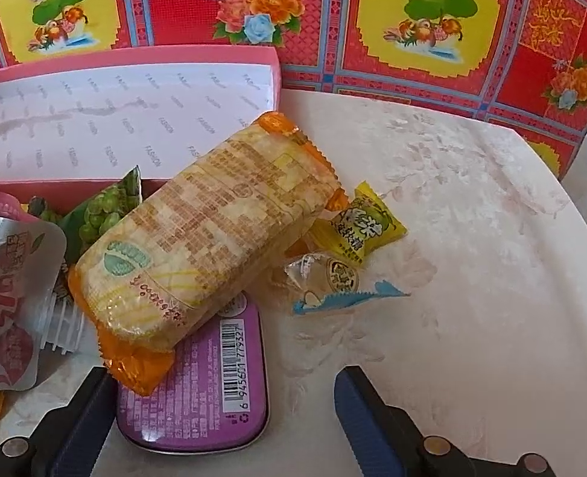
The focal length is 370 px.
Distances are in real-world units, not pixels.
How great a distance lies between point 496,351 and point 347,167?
127 millimetres

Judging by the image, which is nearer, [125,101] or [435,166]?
[435,166]

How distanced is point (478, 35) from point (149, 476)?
1.138 feet

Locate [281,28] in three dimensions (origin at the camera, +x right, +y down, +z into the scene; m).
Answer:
(-0.003, -0.161, 0.252)

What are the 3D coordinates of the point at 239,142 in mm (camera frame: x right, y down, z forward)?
(-18, -34, 126)

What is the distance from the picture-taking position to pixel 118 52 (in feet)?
0.824

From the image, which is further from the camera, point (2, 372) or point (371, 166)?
point (371, 166)

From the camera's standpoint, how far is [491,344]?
0.137 metres

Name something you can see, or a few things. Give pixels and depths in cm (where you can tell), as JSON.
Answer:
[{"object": "yellow-orange cracker pack", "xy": [204, 244], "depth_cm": 10.2}, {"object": "box", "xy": [131, 54], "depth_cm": 25.4}, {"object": "green pea bag", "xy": [101, 220]}, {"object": "purple tin", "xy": [204, 395], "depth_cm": 9.7}, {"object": "round pale table", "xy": [499, 353], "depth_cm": 13.5}]

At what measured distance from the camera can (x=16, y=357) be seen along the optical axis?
0.300 feet

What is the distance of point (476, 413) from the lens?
0.117 m

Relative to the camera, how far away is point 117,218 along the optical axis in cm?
12.2

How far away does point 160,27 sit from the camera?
0.798ft

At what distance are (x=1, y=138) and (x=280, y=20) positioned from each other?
0.234 metres

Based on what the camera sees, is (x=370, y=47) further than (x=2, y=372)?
Yes

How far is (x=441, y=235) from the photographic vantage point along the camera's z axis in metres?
0.178

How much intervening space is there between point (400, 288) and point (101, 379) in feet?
0.399

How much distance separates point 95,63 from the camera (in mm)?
253
